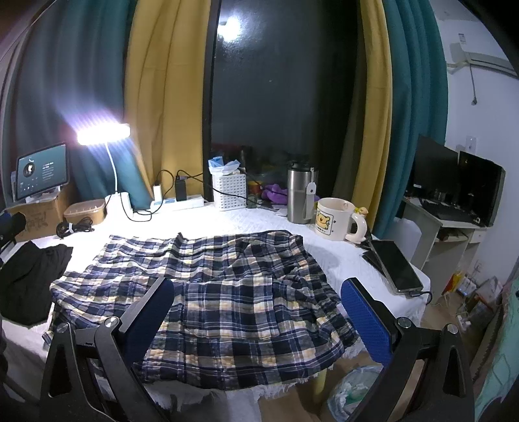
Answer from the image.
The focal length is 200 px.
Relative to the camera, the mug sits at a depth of 439 millimeters.
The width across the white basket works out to 104 millimeters.
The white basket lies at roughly 612 millimeters from the camera.
